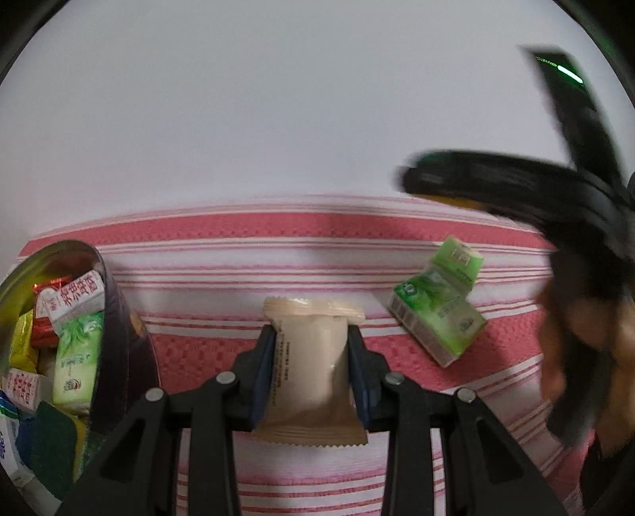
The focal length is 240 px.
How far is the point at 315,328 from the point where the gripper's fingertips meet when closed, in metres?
0.03

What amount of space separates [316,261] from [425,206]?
0.24m

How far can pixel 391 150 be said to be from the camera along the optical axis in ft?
1.01

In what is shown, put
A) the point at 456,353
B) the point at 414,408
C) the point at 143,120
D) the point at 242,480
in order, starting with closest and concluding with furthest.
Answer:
the point at 414,408 < the point at 242,480 < the point at 456,353 < the point at 143,120

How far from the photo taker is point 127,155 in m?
0.24

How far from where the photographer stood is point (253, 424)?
6.6cm

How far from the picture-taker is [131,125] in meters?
0.21

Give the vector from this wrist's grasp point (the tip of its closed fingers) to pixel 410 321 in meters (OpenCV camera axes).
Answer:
(0.085, 0.007, 0.075)

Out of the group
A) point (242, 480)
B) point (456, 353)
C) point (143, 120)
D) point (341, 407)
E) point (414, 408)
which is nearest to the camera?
point (414, 408)

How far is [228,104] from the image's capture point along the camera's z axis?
0.23 m

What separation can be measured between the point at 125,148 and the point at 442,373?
47.2cm

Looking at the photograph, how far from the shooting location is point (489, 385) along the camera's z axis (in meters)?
0.18

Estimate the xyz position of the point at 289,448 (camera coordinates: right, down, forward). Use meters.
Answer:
(-0.018, 0.125, 0.145)

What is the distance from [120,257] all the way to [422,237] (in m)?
0.43

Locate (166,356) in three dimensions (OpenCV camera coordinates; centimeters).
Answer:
(-13.3, 7.3, 18.1)

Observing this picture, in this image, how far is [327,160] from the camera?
0.31 meters

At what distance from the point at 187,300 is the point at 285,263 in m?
0.12

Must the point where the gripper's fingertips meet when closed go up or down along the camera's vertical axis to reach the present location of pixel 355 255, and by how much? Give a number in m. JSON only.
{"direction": "up", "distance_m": 0.058}

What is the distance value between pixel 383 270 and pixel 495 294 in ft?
0.54

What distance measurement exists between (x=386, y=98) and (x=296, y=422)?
13.69 inches

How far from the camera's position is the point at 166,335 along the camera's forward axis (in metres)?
0.20

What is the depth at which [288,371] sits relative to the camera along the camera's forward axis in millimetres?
96

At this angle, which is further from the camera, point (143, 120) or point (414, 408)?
point (143, 120)

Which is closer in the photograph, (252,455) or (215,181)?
(252,455)

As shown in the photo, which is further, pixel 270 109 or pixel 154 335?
pixel 270 109

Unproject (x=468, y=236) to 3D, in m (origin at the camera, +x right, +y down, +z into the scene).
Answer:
(0.252, -0.064, 0.346)

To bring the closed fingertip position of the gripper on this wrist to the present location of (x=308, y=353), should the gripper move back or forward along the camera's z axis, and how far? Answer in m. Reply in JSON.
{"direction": "back", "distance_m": 0.031}
